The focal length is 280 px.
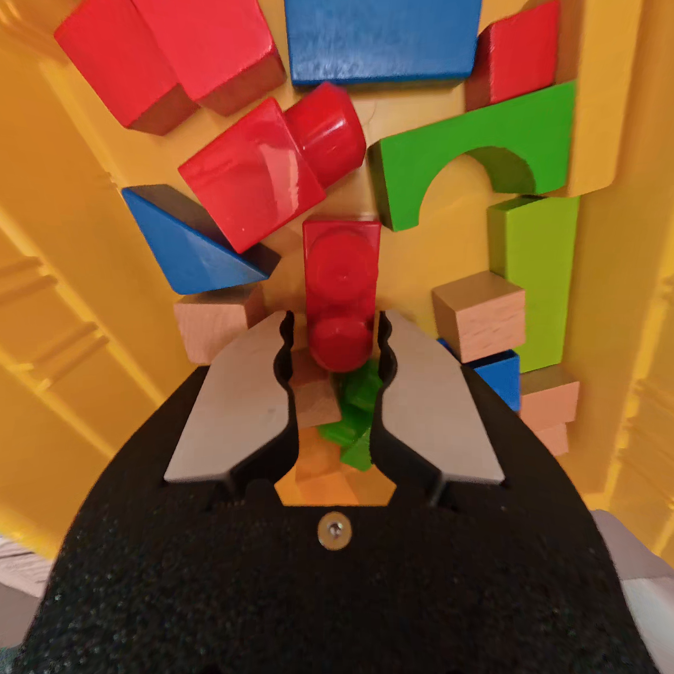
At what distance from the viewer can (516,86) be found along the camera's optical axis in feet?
0.30

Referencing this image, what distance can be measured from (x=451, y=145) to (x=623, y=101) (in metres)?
0.05

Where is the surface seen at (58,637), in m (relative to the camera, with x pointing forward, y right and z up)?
(0.041, -0.040, -0.043)

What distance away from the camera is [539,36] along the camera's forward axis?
86 mm

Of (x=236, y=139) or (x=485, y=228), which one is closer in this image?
(x=236, y=139)

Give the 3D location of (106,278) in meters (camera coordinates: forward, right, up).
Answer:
(0.105, -0.086, 0.022)

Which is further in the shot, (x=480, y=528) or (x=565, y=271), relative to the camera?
(x=565, y=271)

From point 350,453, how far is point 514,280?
0.12 m

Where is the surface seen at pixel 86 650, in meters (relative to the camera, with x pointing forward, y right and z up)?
(0.037, -0.033, -0.041)

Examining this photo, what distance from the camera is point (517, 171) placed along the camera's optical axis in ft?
0.34

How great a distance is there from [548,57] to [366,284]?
8.9cm

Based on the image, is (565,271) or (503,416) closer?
(503,416)

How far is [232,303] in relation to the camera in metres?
0.12

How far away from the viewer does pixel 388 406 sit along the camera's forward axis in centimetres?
7.7

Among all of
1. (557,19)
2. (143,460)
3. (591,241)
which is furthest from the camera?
(591,241)

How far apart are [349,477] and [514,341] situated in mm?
126

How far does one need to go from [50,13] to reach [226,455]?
0.446ft

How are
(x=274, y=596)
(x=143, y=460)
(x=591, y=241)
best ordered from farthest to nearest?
(x=591, y=241) → (x=143, y=460) → (x=274, y=596)

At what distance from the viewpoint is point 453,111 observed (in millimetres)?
110

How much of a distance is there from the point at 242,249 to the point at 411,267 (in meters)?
0.08

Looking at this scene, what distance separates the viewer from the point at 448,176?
0.398 ft

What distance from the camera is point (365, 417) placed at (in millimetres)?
164

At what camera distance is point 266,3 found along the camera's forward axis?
0.310 feet
